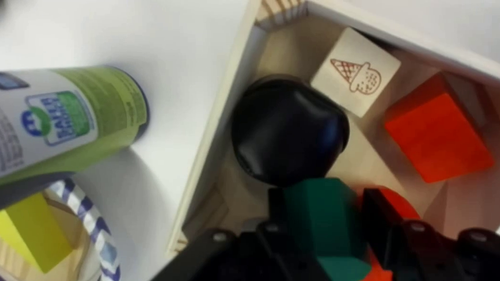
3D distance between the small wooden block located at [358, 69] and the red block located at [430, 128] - 1.8 inches
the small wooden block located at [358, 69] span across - 1.1 inches
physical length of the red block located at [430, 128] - 1.8 inches
